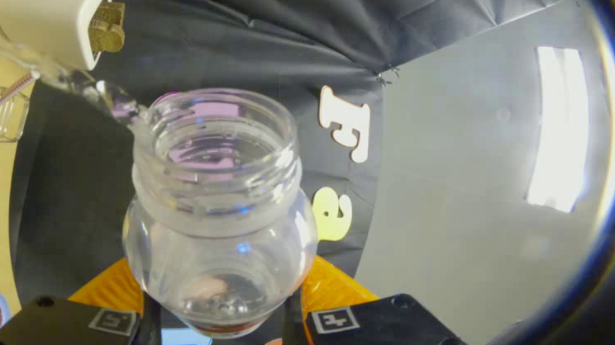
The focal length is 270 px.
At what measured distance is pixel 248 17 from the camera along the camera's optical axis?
2.856 ft

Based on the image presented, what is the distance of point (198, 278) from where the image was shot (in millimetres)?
82

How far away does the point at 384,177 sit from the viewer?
1.47 metres

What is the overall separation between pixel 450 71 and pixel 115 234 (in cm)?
170.9

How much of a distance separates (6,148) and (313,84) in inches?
42.17

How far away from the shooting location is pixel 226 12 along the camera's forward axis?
815 mm

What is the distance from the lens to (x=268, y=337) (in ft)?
3.16

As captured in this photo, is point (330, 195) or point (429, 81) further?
point (429, 81)

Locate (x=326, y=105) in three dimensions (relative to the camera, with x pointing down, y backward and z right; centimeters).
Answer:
(-31.3, -109.6, 8.6)

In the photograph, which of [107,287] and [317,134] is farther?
[317,134]

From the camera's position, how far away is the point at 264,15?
0.86 metres

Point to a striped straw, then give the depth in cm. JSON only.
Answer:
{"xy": [18, 84], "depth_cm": 14.8}

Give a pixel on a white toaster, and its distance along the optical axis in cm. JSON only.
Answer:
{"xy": [55, 11], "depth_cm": 17.5}

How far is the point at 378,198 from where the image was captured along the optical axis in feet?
4.85

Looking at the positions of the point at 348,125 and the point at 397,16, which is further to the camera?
the point at 348,125

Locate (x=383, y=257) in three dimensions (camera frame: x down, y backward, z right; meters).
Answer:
(0.596, -1.553, 0.491)

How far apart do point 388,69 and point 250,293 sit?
58.82 inches

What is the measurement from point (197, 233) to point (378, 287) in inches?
71.72

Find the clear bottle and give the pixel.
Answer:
(218, 219)

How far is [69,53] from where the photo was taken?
0.892 ft
